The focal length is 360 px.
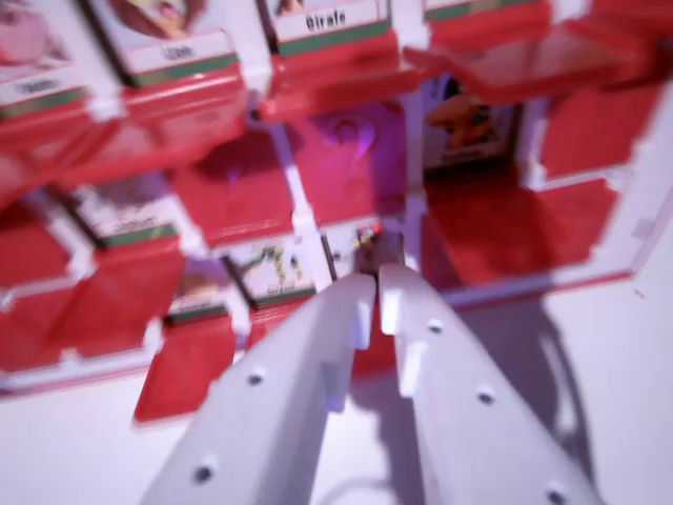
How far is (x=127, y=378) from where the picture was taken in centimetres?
15.0

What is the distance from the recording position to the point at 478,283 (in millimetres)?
79

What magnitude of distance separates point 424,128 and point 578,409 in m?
0.127

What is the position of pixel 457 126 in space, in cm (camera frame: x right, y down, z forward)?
(3.1, -2.9, 9.4)

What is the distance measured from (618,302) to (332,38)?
146 mm

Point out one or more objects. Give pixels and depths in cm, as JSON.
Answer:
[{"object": "top-row card", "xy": [332, 24], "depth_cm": 7.3}]

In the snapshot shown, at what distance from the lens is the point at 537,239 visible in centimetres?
8.4

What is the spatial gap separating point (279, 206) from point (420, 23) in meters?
0.053

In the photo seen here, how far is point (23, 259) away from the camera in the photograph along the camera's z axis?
0.099 m

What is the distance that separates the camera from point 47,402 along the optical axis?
0.493 feet

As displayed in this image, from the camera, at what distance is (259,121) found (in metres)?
0.082

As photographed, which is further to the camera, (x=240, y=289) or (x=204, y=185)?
(x=240, y=289)

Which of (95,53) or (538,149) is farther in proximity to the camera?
(538,149)

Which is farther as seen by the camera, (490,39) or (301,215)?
(301,215)

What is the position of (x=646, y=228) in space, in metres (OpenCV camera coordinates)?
(0.101, -0.003, 0.119)

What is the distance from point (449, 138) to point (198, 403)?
0.338ft

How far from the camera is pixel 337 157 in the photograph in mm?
91

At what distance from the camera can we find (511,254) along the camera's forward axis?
8.2 centimetres
